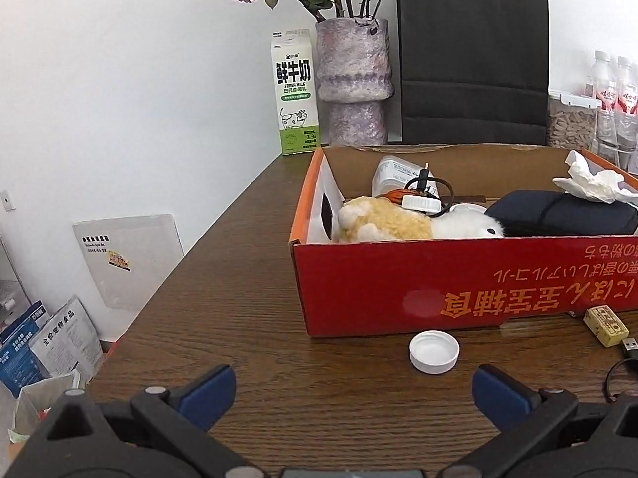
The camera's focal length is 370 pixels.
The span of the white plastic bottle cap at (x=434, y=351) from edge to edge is 0.031 m.
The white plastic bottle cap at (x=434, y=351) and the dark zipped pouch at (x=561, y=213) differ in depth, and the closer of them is the white plastic bottle cap.
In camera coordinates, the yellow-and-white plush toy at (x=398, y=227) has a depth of 0.249 m.
